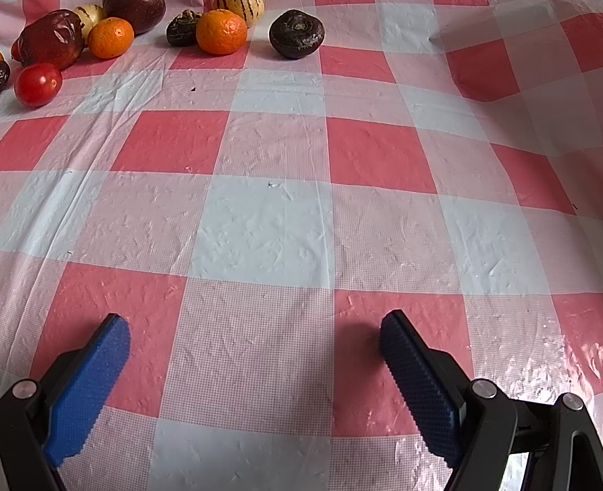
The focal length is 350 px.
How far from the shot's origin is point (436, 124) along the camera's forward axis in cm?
20.4

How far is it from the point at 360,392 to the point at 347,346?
1.8 cm

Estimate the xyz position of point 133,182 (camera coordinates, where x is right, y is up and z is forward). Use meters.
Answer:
(-0.083, 0.031, 0.154)

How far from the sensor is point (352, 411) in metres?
0.11

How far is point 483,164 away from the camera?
0.19 m

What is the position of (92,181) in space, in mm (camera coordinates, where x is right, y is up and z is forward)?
(-107, 32, 152)

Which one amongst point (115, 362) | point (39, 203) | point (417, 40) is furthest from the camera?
point (417, 40)

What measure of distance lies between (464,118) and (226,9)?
21.2 centimetres

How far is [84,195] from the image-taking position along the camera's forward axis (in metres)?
0.15

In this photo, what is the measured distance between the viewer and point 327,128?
0.19 m

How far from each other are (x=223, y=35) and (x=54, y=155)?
14.9 cm

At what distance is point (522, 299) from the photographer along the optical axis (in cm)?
13.7

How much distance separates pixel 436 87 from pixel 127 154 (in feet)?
0.74

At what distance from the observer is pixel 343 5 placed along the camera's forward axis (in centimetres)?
26.4

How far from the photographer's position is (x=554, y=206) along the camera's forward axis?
0.18 metres

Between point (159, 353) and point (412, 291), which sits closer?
point (159, 353)

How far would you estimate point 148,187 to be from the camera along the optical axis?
15.3 cm

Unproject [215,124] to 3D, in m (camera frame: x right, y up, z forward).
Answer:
(-0.048, 0.068, 0.183)

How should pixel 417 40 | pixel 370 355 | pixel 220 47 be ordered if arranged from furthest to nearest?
1. pixel 417 40
2. pixel 220 47
3. pixel 370 355

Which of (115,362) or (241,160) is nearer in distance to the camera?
(115,362)

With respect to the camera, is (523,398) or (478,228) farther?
(478,228)

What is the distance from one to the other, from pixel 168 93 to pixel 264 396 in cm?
19.2

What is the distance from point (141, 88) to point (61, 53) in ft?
0.32
